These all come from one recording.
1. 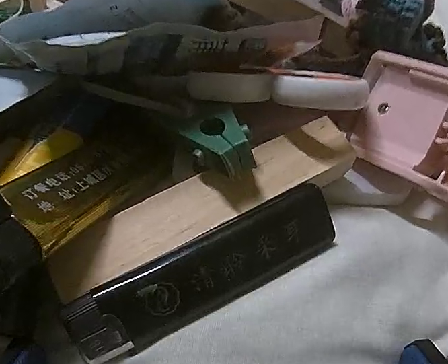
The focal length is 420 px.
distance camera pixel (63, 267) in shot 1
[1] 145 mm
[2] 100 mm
2
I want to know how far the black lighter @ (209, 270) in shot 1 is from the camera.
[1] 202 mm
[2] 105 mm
2
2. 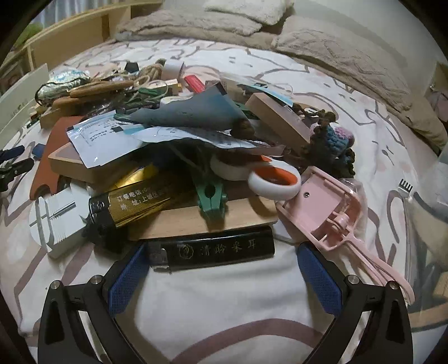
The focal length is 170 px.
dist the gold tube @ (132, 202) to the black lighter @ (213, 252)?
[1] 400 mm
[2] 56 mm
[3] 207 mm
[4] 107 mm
2
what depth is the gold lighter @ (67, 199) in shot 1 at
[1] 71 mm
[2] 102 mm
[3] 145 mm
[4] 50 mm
2
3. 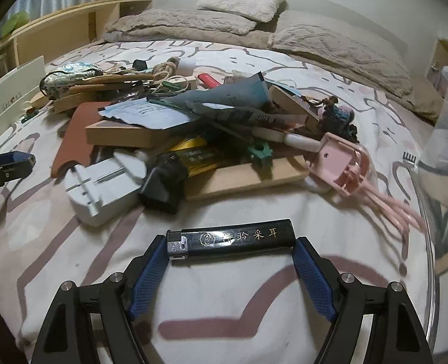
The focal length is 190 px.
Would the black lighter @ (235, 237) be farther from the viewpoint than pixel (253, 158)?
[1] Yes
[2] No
2
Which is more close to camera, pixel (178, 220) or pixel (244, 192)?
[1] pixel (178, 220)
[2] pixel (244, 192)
1
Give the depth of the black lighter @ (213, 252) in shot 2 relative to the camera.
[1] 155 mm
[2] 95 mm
2
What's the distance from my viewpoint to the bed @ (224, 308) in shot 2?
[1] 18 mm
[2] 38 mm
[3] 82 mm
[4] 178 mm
3
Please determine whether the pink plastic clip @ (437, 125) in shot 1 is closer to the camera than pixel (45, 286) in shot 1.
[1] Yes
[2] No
2
